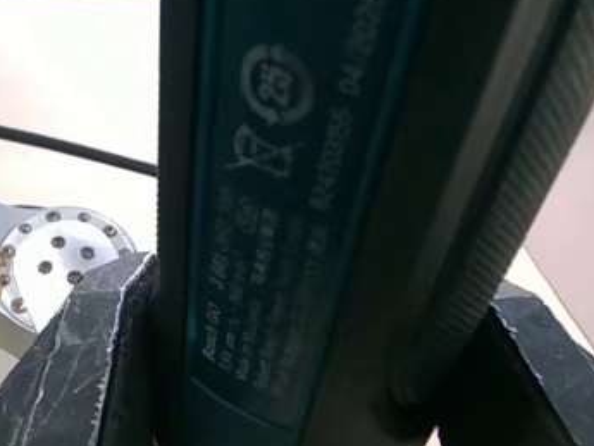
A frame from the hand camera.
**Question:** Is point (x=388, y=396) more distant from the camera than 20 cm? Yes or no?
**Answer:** No

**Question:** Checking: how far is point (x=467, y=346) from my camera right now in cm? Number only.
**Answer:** 7.9

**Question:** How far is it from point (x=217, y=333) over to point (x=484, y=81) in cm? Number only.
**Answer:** 3.3

